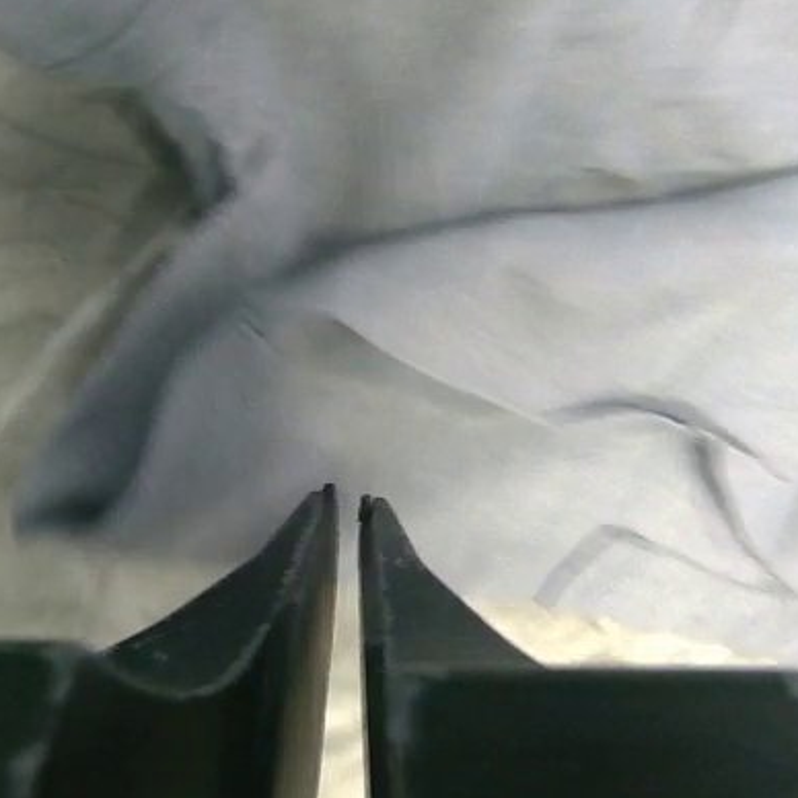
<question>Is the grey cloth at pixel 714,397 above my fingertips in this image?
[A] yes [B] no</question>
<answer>[A]</answer>
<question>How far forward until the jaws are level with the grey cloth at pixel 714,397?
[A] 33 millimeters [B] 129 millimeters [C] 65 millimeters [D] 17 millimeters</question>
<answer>[C]</answer>
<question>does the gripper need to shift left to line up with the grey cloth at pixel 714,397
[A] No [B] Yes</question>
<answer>[A]</answer>
